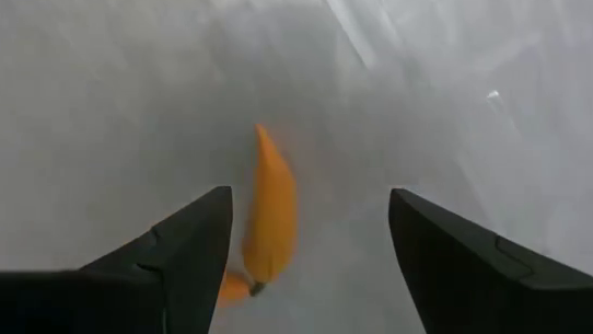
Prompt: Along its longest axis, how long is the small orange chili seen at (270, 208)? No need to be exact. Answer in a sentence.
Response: A ruler laid along the small orange chili seen at (270, 208) would read about 5 centimeters.

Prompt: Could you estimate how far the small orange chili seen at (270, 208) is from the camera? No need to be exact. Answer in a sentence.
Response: From the viewpoint of this photo, the small orange chili seen at (270, 208) is 12 centimeters away.

